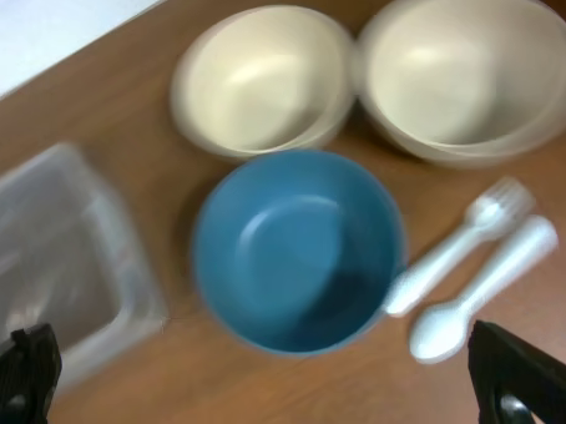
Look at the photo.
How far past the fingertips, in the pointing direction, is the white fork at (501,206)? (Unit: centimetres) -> 25.0 centimetres.
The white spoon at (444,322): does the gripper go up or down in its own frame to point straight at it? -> Down.
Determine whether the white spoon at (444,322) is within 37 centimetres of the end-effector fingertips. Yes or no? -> Yes.
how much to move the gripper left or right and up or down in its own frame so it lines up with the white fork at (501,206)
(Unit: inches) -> Right 8.6 inches / down 3.3 inches.
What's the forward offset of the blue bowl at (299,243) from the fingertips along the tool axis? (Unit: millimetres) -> 259 millimetres.
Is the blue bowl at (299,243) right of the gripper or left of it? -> Right.
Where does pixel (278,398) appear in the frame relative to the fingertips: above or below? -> Below.
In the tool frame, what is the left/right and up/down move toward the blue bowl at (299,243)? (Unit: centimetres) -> Right 4.2 centimetres / down 12.7 centimetres.
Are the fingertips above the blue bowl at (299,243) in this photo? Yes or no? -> No.
